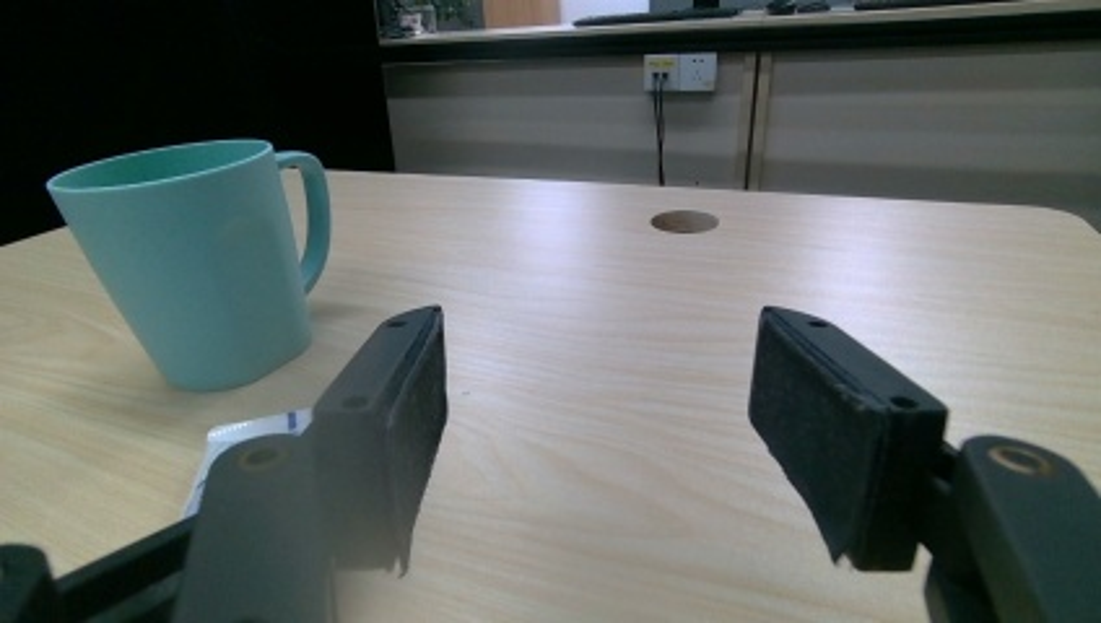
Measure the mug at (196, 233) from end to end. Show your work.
Physical span ≈ 12.5 cm
Endpoints: (179, 146), (227, 388)
Apparent span = √((227 - 179)² + (388 - 146)²) = 247 px
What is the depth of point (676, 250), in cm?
37.2
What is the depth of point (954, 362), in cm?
24.2
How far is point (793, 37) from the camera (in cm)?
115.6
